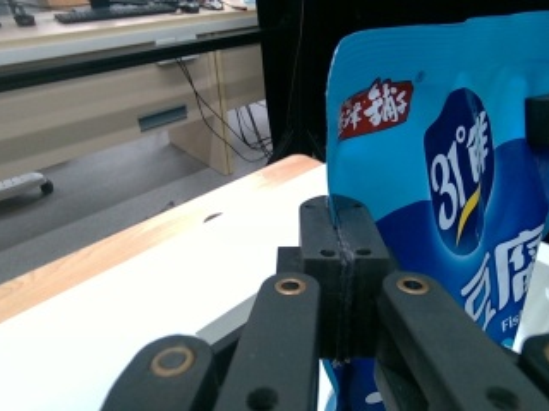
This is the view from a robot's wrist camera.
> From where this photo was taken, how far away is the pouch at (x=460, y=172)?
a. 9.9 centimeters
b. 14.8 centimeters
b.
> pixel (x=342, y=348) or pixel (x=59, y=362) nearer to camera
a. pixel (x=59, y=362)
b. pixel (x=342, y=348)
b.
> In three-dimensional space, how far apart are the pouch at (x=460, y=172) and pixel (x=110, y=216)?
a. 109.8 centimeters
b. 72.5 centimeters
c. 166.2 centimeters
c.
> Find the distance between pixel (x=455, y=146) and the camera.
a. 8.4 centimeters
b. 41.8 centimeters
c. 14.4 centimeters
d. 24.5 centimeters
c.
